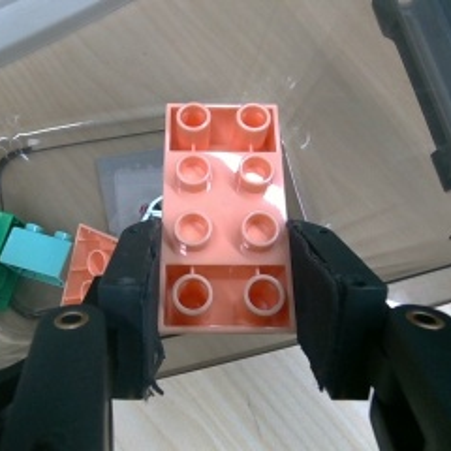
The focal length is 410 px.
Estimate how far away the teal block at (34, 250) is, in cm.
21.1
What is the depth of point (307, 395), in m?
0.23
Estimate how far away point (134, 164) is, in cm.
25.4
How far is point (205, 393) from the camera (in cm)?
22.5
